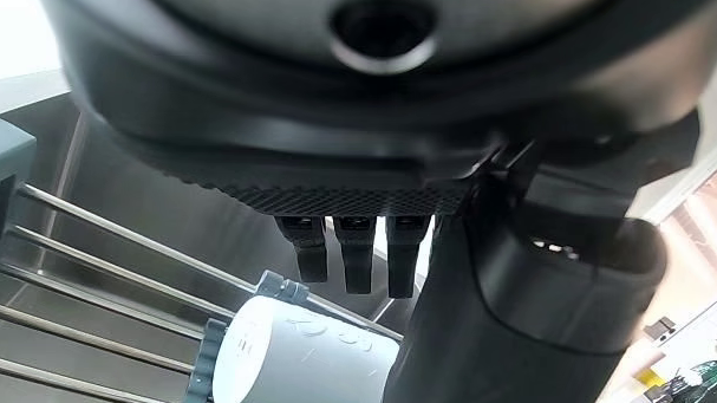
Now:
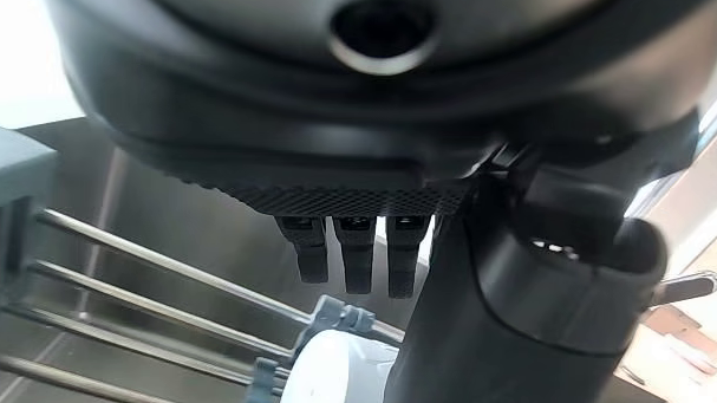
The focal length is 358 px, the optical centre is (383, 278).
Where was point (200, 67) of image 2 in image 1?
on the gripper
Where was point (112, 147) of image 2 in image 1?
[75, 123]
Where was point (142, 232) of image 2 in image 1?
[101, 201]
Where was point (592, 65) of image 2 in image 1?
on the gripper
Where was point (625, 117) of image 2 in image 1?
on the gripper
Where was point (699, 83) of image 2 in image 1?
on the gripper
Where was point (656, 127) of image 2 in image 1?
on the gripper
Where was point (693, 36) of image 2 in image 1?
on the gripper
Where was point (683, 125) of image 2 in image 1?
on the gripper
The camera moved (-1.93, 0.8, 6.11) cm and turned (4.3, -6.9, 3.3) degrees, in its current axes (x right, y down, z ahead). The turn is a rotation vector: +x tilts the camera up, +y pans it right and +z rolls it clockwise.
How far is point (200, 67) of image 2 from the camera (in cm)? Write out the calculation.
Match in image 1: it moves with the camera, so can't triangulate
Depth by eye ≈ 4.3 cm
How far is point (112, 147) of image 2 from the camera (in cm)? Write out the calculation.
Match in image 1: (75, 123)
Lens distortion: small
Without the rotation = (75, 123) rotated by (-4.3, 6.9, -3.3) degrees = (143, 180)
Parallax in y = 180 - 147 = 33 px
Pixels from centre = 180 - 278 = -98 px
Depth = (focal length · move down - pixels from centre · move ahead) / parallax = (358 · 0.8 - (-98) · 6.11) / 33 = (286.4 - (-598.78)) / 33 = 885.18 / 33 = 26.8 cm
